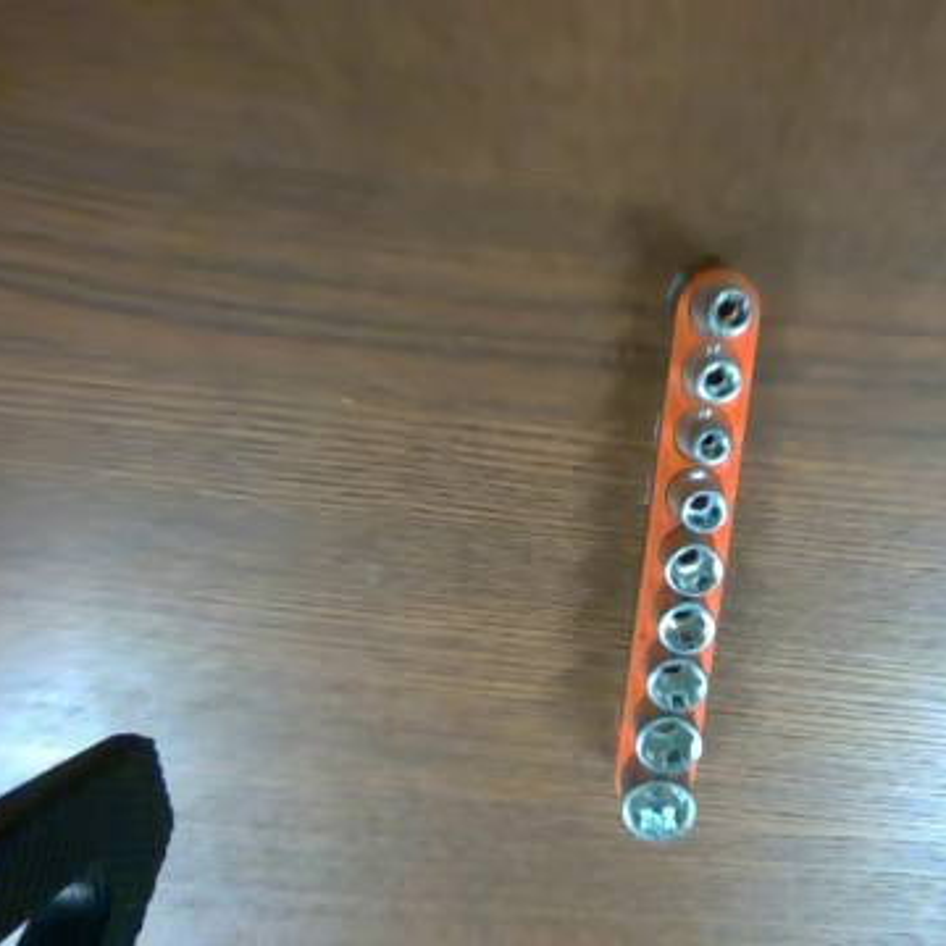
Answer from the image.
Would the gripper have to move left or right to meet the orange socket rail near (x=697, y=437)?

right

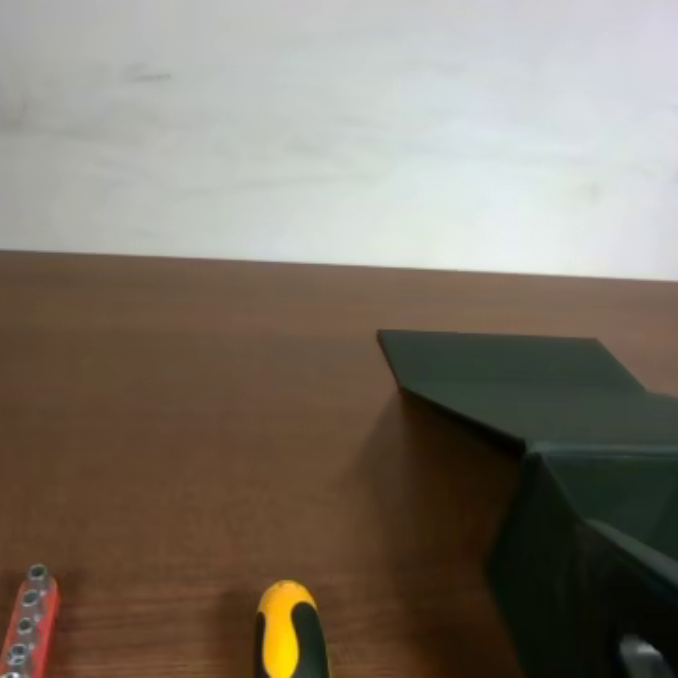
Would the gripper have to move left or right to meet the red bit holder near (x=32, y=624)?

left

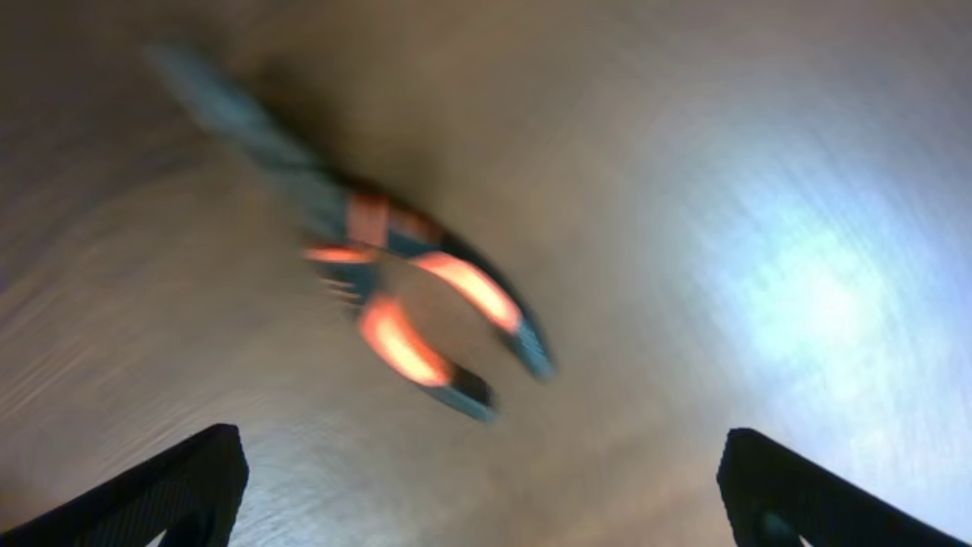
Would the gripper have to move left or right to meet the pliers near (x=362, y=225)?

left

